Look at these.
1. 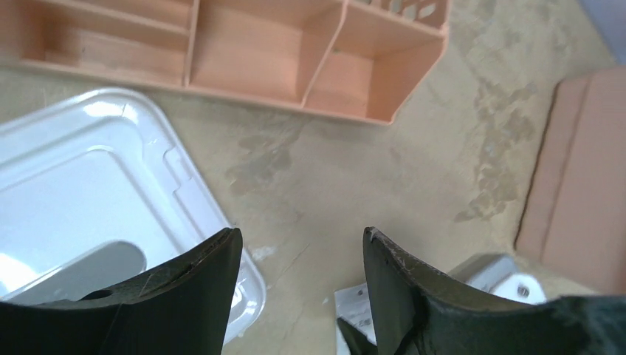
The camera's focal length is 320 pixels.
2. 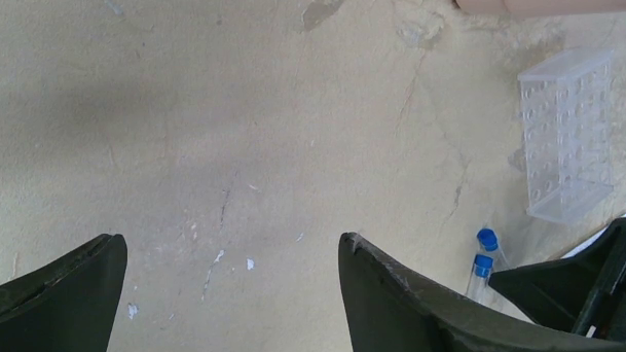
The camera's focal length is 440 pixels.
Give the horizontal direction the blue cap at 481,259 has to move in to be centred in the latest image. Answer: Left.
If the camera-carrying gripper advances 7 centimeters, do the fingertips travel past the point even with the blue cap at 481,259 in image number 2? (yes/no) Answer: No.
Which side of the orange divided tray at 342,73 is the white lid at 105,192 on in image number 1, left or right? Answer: Left.
